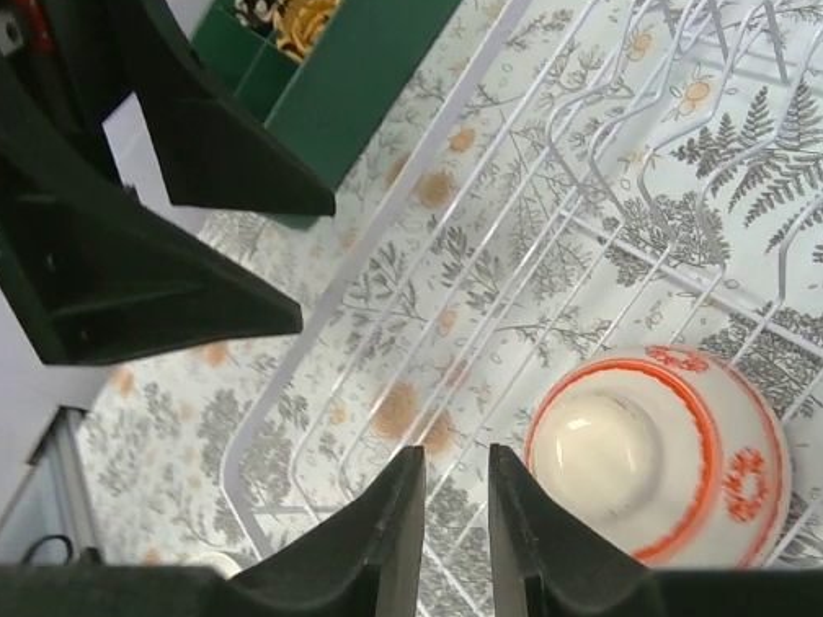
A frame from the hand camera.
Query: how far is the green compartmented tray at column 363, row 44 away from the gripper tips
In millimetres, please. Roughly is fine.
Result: 422 mm.
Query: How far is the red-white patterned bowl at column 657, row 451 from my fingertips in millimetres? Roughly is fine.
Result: 106 mm.
